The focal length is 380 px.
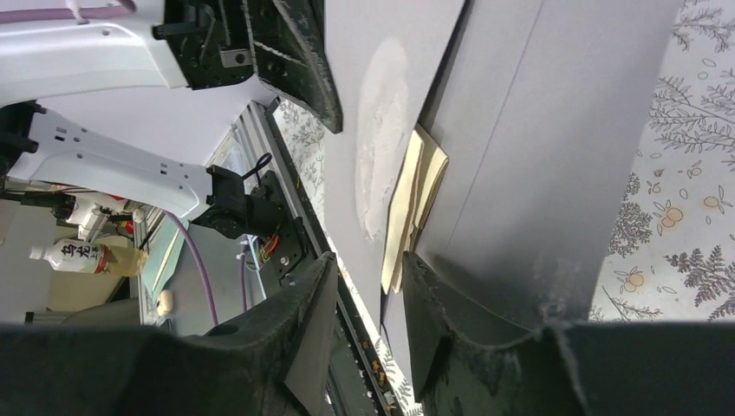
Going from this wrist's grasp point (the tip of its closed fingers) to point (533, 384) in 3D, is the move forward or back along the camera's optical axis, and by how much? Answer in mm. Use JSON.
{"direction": "back", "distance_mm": 111}

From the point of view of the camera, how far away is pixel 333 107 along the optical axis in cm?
18.1

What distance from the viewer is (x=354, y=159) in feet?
0.62

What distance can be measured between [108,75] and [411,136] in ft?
0.96

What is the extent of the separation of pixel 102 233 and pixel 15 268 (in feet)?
4.15

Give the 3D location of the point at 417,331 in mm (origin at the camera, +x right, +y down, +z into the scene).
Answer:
(13, 35, 109)

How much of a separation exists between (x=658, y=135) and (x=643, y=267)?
114 millimetres

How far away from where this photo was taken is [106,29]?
0.28 metres

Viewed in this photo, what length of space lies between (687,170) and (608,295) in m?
0.12

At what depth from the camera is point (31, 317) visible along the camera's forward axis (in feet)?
6.35

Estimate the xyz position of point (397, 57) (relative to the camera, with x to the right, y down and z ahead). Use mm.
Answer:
(10, -57, 138)

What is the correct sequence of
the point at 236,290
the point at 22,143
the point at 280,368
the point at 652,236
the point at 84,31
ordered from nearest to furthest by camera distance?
the point at 280,368 → the point at 84,31 → the point at 652,236 → the point at 22,143 → the point at 236,290

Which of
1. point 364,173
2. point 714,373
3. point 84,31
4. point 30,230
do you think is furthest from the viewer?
point 30,230

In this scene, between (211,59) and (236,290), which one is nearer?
(211,59)

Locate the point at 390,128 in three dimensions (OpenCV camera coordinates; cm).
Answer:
(0.8, -3.4, 15.2)

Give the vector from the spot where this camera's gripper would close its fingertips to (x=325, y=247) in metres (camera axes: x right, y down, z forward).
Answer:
(-0.066, 0.033, 0.405)

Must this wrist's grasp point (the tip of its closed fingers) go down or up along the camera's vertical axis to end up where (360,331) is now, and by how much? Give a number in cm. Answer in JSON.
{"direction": "down", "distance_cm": 13.4}

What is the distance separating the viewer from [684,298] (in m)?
0.28

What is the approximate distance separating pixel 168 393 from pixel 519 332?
0.06m

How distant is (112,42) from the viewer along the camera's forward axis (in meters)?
0.28

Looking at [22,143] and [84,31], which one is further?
[22,143]

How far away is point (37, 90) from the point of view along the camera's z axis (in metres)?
0.30

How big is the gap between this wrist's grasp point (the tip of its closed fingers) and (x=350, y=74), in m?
0.08

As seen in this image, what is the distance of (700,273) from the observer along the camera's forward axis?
281 mm

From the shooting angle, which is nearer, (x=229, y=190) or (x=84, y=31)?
(x=84, y=31)

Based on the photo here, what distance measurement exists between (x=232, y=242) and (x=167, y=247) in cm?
29.1

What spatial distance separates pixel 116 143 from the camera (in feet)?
1.41
